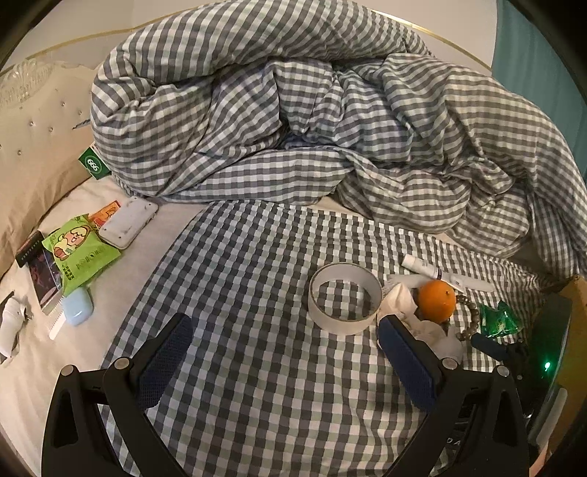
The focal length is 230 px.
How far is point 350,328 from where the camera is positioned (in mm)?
215

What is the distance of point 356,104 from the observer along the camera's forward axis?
276mm

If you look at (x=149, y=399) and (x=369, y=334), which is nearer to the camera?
(x=149, y=399)

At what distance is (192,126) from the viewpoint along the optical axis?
26.3 cm

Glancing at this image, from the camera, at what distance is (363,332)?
0.227m

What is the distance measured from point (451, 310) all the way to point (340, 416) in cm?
18.5

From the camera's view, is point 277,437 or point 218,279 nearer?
point 277,437

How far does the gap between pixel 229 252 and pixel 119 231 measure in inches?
7.27

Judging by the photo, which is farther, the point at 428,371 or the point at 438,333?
the point at 438,333

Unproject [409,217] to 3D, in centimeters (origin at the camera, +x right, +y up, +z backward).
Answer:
(19.8, 5.4, -32.1)

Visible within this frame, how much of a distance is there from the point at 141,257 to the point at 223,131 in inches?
8.36

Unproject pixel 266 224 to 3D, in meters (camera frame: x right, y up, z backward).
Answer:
(-0.026, 0.039, -0.328)

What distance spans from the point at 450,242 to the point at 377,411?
13.39 inches

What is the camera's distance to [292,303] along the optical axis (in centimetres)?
25.1

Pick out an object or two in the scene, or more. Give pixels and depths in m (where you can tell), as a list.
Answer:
- tape roll (344,302): 0.255 m
- orange (436,300): 0.226 m
- bunched checked duvet (330,110): 0.290 m
- green snack bag (78,253)
- white flat case (127,222): 0.294 m
- pale blue pod (76,306)

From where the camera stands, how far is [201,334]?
21.0cm

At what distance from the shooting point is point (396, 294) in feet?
0.749

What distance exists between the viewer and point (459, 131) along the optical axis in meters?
0.218
